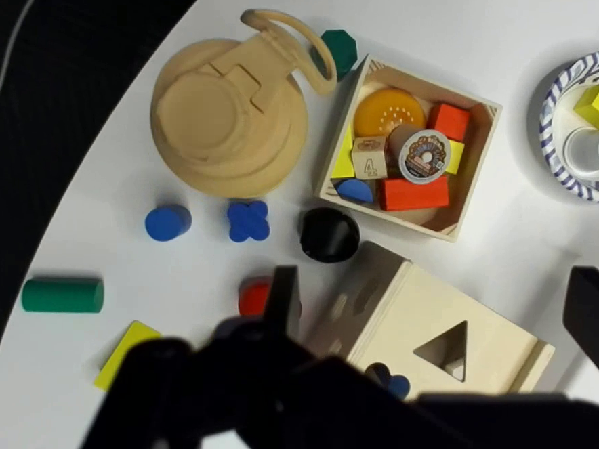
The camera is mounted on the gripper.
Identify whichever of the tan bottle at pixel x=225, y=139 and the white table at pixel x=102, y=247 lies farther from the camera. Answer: white table
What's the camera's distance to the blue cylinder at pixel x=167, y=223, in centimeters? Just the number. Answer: 42.6
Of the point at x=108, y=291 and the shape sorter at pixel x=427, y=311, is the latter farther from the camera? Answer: no
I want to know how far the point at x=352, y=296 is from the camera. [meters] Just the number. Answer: 0.437
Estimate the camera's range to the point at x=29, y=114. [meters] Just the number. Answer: 1.192
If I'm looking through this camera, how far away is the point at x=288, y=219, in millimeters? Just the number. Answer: 498
